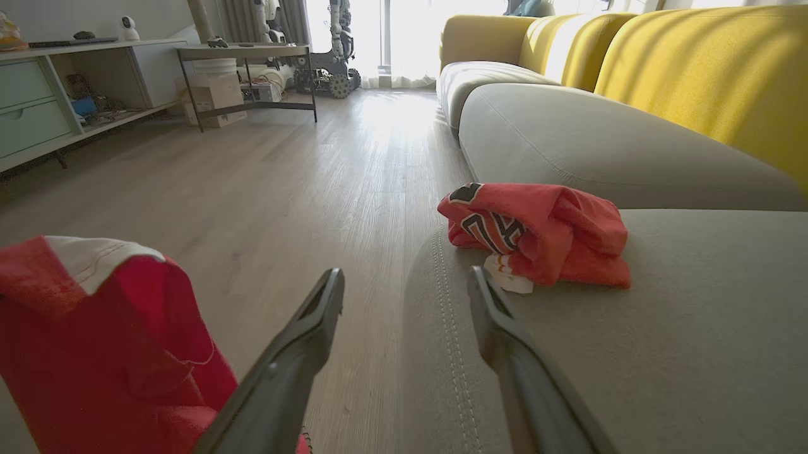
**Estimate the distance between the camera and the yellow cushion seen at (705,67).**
33.4 inches

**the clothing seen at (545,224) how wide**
3.1 inches

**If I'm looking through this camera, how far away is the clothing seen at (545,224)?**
9.5 inches

